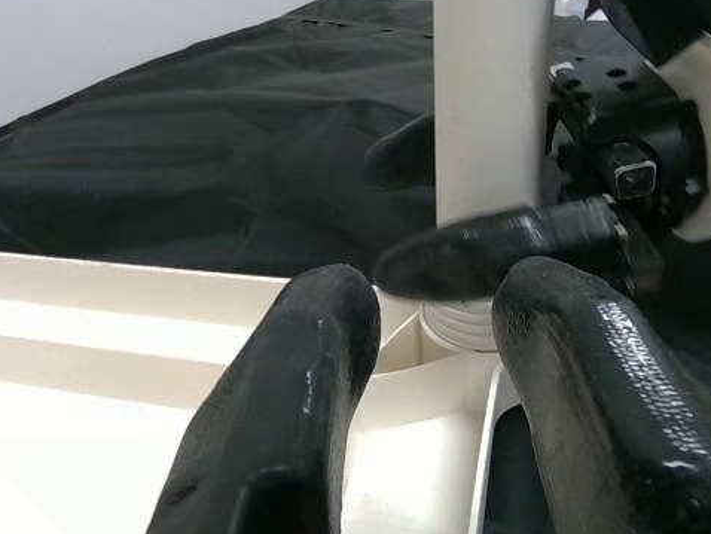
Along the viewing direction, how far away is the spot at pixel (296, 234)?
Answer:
36.0 centimetres.
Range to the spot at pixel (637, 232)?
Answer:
17.1 centimetres.
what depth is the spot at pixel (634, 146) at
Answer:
17.8 centimetres.
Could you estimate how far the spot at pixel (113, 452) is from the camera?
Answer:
25.4 centimetres.
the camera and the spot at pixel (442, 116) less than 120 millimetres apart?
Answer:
Nope.
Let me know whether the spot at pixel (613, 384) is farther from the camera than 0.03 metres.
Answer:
Yep.
